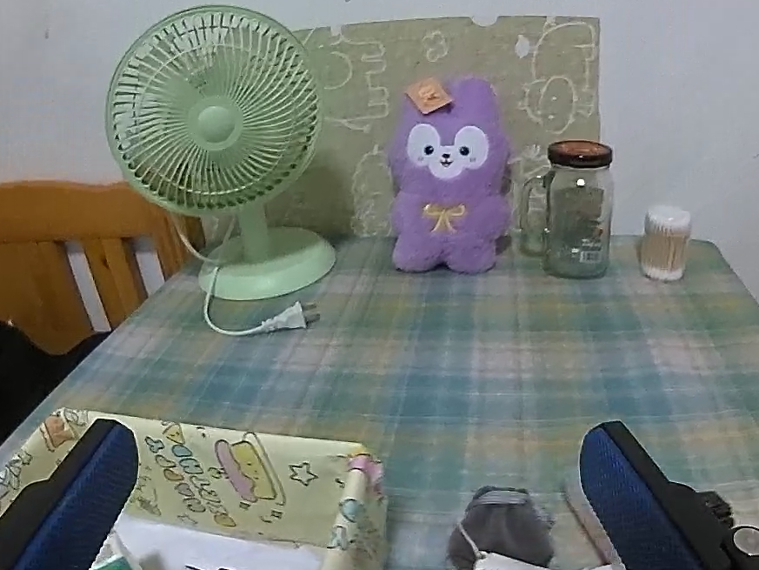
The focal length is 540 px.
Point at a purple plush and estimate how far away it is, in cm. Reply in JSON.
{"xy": [449, 195], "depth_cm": 57.3}
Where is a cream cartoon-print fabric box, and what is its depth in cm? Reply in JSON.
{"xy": [352, 553], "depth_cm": 20.0}
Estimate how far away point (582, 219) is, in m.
0.533
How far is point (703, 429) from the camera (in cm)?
33.1
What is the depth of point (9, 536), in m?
0.065
